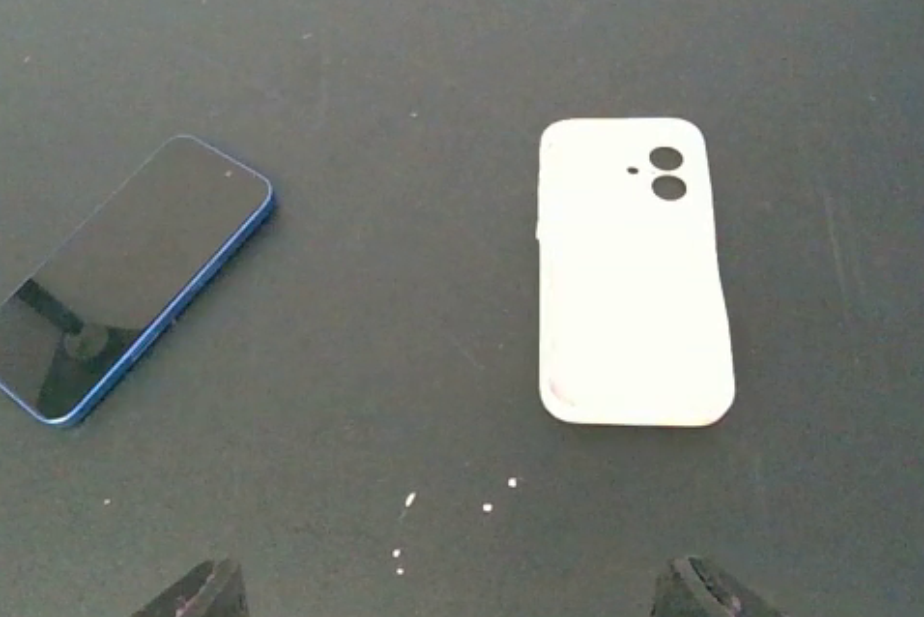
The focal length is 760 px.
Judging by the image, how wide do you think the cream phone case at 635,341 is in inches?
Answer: 3.0 inches
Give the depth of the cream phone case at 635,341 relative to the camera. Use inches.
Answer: 12.3 inches
